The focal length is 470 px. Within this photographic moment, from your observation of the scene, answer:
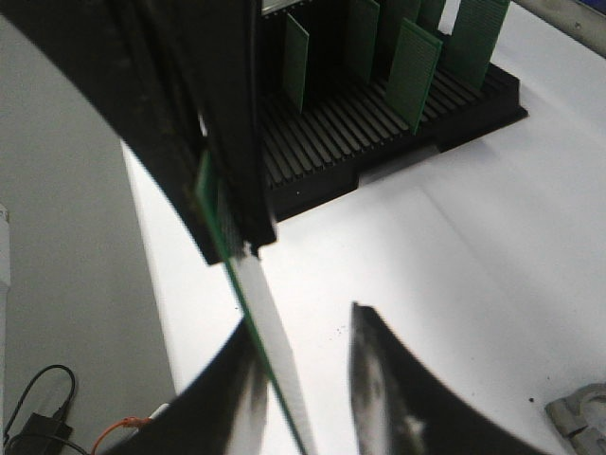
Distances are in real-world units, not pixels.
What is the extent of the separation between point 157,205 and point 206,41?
386 mm

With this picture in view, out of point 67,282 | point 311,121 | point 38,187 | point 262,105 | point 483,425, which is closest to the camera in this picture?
point 483,425

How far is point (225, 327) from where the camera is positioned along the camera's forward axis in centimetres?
35.8

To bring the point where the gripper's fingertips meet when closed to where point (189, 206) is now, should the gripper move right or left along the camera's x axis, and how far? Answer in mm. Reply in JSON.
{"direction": "left", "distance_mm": 27}

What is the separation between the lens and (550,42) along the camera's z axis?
49.7 cm

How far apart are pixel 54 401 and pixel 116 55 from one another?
1105mm

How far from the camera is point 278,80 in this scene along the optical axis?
1.626ft

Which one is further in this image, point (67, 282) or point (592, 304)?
point (67, 282)

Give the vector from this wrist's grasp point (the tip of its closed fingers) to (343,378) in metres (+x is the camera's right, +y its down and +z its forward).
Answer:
(0.026, 0.078, 0.203)

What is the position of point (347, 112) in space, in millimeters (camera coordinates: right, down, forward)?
(45, -99, 444)

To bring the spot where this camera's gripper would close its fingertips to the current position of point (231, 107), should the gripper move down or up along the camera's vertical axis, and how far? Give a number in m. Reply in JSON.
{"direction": "up", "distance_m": 0.054}

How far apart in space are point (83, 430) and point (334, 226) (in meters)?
0.79

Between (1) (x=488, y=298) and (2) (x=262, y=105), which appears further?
(2) (x=262, y=105)

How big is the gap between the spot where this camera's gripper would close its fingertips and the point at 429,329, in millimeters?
236

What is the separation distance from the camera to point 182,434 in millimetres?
67

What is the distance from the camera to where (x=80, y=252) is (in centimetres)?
106.7

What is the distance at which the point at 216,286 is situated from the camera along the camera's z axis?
0.38 m

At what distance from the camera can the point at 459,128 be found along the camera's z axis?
42.5 centimetres

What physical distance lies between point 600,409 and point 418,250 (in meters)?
0.15

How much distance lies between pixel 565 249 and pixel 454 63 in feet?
0.67

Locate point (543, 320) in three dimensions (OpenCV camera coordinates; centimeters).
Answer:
(16.6, 7.1, 32.0)

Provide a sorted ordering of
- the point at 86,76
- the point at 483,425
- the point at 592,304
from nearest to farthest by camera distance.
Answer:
the point at 483,425, the point at 86,76, the point at 592,304

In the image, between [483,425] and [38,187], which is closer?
[483,425]

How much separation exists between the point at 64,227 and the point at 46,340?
0.27 meters

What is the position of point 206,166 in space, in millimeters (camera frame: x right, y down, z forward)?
(-19, -10, 95)

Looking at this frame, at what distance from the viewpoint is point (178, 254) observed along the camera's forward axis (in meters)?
0.41

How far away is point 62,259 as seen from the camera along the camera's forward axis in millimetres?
1071
